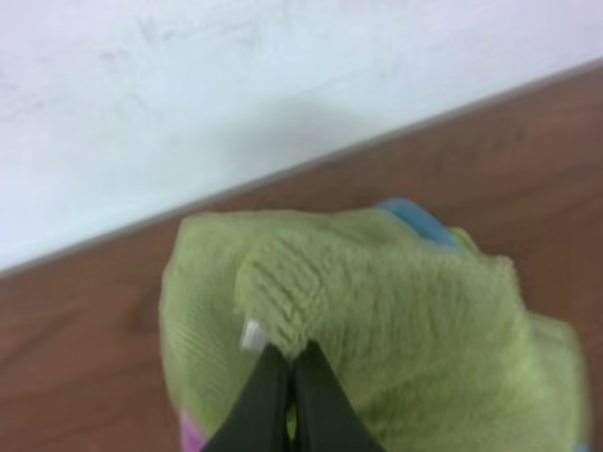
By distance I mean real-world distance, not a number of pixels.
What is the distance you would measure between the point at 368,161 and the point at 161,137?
0.18 metres

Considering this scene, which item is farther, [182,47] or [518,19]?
[518,19]

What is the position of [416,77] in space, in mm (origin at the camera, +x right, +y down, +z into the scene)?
(107, -139, 384)

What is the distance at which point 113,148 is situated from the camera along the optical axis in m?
0.33

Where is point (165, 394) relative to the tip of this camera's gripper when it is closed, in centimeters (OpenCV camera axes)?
(-9.0, 8.2, 18.1)

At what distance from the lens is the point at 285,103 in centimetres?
35.5

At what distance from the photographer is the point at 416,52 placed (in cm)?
36.5

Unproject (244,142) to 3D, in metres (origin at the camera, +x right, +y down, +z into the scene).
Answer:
(-0.052, -0.075, 0.366)

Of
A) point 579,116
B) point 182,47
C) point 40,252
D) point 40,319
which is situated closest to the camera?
point 182,47

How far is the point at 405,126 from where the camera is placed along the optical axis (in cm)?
40.9

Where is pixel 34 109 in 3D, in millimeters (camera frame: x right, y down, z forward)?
(-193, -84, 284)

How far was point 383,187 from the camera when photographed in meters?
0.36

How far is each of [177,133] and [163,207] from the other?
73 mm

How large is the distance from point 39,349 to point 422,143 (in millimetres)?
368

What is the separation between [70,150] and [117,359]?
0.549ft

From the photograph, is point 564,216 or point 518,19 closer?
point 564,216

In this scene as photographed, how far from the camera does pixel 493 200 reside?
0.34m

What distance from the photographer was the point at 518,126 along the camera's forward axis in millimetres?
387

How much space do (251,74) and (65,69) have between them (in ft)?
0.44

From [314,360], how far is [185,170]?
1.027ft

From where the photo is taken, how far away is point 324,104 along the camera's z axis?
0.37 metres

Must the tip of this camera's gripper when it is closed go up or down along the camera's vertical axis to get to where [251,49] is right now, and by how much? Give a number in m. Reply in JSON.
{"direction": "up", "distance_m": 0.170}

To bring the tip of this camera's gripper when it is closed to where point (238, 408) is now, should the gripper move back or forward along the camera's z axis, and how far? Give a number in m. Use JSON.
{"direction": "back", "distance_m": 0.031}

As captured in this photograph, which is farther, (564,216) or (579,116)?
(579,116)

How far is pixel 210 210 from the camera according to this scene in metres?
0.36

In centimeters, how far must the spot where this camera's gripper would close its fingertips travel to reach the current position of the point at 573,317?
26.9

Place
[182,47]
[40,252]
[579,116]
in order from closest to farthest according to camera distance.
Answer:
[182,47] < [40,252] < [579,116]
